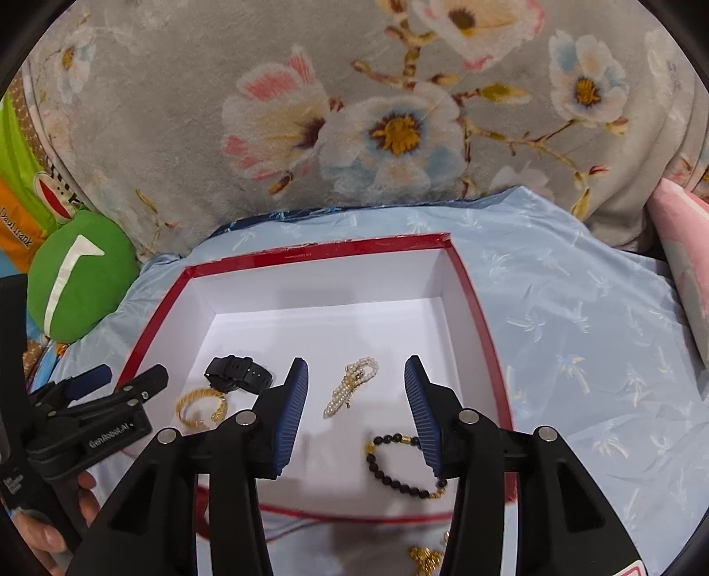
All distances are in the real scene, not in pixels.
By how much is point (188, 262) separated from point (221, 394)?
0.311 m

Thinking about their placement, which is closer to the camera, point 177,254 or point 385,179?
point 385,179

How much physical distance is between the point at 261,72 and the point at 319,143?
13.9 centimetres

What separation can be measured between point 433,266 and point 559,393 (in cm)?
19.6

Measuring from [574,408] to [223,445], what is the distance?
0.962 ft

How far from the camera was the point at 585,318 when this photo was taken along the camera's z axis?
0.260m

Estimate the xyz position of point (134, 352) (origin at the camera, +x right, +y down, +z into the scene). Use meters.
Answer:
(-0.233, 0.057, 0.216)

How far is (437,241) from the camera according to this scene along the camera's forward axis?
27.3 cm

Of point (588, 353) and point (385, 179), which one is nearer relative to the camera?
point (588, 353)

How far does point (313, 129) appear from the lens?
326 mm

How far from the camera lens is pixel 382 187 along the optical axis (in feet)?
1.328

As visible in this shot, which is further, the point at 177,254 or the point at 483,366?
the point at 177,254

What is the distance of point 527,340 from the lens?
0.862 feet

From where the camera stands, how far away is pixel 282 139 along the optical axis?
336mm

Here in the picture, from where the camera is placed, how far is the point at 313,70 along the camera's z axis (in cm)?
25.3

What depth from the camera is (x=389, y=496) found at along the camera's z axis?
0.586 ft

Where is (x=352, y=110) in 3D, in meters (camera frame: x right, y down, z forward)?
(-0.005, -0.248, 0.303)

